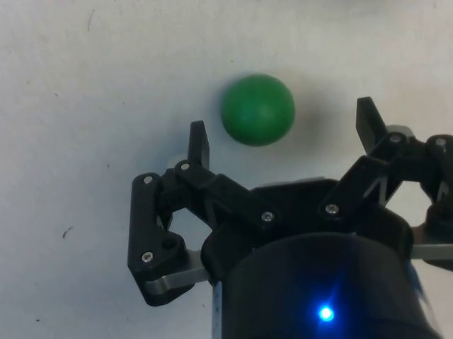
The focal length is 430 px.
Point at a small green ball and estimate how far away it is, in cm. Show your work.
Pixel: (258, 109)
Endpoints: (221, 110), (294, 110)
Span in the image = 294 − 221 = 73 px
Physical span ≈ 4.2 cm
Distance from the camera = focal length × physical span ÷ span in the image = 430 × 4.2 ÷ 73 = 24.7 cm
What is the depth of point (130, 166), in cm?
30.5
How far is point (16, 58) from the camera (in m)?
0.252
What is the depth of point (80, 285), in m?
0.385
